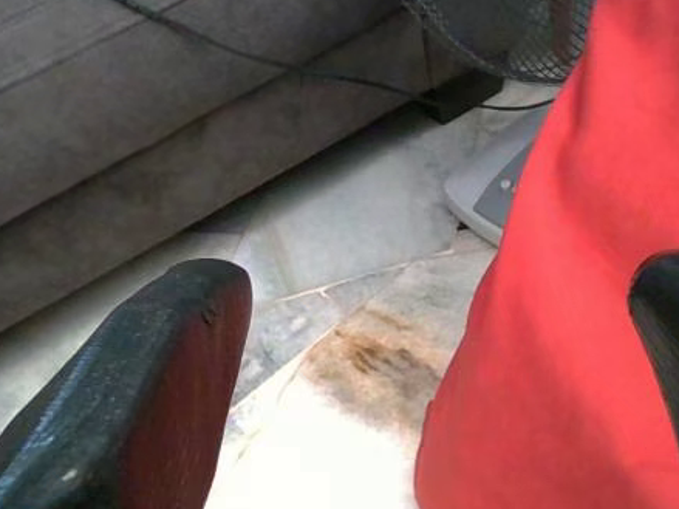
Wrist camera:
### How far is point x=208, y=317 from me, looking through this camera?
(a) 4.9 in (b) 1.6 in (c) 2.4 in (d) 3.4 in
(d)

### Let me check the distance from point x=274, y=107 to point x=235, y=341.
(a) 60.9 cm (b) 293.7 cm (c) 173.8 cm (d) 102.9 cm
(a)

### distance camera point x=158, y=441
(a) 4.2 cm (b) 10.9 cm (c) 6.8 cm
(c)

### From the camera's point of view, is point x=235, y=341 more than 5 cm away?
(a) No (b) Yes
(b)

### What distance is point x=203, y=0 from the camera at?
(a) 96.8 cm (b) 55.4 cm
(b)

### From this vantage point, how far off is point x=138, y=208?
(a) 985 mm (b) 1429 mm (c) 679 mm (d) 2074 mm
(c)

